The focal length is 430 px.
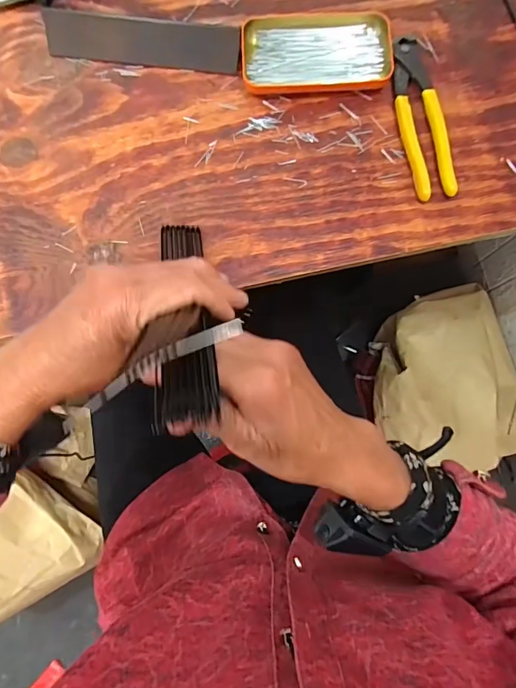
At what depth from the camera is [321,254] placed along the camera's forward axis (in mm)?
406

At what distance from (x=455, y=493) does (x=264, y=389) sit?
0.177 meters

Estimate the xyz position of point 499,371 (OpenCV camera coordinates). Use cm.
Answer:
(54.6, 6.2, 97.0)

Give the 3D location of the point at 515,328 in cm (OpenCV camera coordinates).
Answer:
(62.3, -3.6, 103.7)

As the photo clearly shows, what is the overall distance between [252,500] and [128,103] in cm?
44.9

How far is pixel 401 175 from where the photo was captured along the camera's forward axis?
42.1 centimetres

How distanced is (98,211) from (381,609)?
1.320ft

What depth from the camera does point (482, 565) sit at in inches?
12.17

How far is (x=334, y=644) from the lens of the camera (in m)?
0.241

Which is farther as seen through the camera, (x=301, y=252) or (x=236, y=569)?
(x=301, y=252)

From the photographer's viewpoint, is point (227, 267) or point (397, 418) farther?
point (397, 418)

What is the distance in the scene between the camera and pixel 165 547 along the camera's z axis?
1.624 feet

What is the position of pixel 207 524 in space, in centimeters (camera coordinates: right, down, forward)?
(-6.0, 21.2, 50.3)

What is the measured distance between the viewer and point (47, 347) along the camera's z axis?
26.2cm

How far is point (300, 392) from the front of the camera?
0.258m

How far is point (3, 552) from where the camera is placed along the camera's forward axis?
2.395 feet

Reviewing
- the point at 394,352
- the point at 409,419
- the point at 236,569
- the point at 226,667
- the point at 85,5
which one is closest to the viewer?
the point at 226,667

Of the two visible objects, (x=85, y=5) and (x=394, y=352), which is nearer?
(x=85, y=5)

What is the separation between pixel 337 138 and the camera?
0.427 meters

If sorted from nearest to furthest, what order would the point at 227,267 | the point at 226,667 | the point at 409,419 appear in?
the point at 226,667, the point at 227,267, the point at 409,419

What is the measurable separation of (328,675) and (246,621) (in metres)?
0.074

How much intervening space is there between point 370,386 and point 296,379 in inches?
31.09

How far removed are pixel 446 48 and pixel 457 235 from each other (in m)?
0.209
